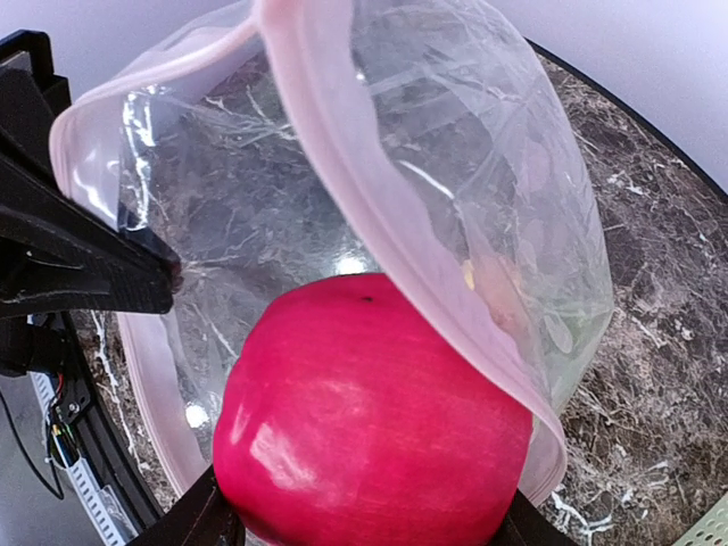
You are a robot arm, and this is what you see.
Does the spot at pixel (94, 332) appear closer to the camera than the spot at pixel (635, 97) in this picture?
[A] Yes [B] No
B
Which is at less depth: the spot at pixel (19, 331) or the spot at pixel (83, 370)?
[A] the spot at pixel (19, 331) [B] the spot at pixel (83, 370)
A
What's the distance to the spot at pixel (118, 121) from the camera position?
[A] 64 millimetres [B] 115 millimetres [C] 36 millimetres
A
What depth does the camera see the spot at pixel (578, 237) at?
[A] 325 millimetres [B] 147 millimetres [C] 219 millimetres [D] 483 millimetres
A
